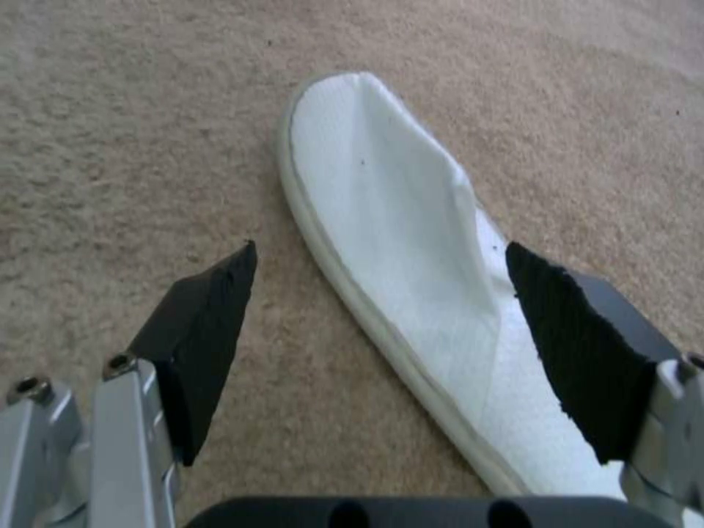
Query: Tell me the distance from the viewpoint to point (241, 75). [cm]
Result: 25 cm
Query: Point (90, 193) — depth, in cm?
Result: 17 cm
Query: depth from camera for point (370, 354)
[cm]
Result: 17 cm
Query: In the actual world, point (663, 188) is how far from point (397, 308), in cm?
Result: 31 cm
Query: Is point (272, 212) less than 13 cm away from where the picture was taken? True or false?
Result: false
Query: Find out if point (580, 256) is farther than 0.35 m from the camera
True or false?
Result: false
